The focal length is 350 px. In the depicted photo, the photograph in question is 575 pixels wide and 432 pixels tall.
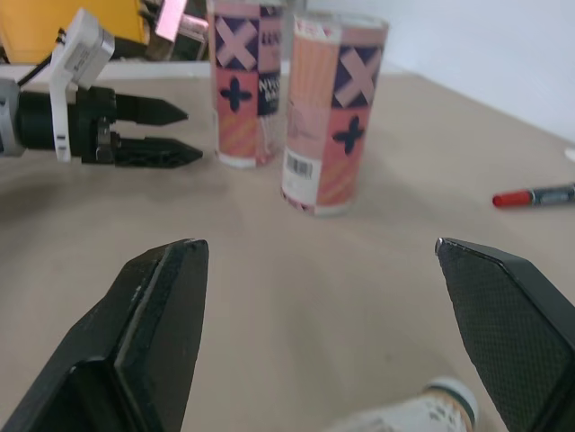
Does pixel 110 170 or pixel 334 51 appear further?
pixel 110 170

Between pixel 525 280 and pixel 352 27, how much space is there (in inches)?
7.81

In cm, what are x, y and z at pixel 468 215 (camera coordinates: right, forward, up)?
(16.4, 32.1, 0.2)

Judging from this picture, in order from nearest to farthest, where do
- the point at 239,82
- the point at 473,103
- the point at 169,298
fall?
the point at 169,298, the point at 239,82, the point at 473,103

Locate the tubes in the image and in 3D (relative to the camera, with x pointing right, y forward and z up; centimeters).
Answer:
[334, 112], at (3.3, 25.2, 7.5)

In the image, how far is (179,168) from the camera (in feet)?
1.155

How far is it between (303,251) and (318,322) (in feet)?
0.219

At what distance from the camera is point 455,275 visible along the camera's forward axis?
0.306ft

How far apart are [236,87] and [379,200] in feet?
0.545

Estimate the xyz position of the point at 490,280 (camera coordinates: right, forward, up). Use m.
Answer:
(0.044, 0.077, -0.014)

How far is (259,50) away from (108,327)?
293 millimetres

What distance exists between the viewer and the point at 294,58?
247 millimetres

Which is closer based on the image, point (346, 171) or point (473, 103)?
point (346, 171)

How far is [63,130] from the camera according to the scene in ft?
0.904

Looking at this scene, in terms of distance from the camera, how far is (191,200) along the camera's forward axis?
311 mm

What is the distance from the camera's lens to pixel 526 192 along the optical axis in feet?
1.090

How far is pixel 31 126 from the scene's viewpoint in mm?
271

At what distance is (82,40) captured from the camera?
0.808 feet
